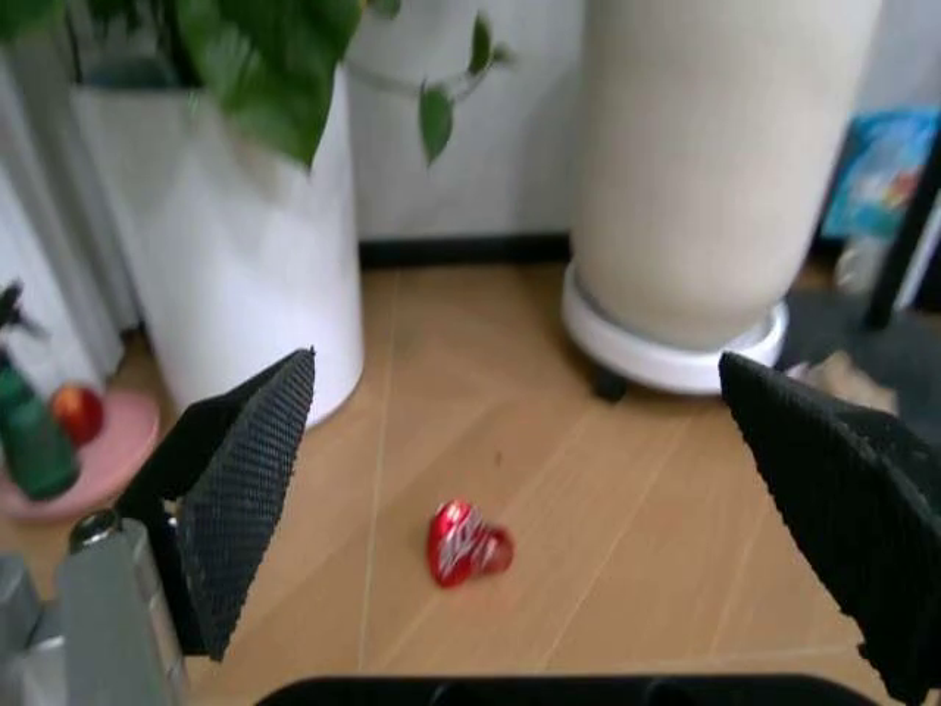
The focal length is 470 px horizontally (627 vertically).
Q1. How far into the scene is the red wrapper located at 468,547, counting from the camera, in centimeters? Number only.
A1. 59.8

Q2. How far into the scene is the pink saucer located at 125,441, counting from the camera, in centimeters? Number only.
A2. 75.5

Q3. How far into the scene is the green spray bottle located at 37,447, counting from the camera, in centimeters? Number only.
A3. 66.1

Q4. I need the width of the red wrapper located at 468,547. I need it in centimeters. Number only.
A4. 10.2

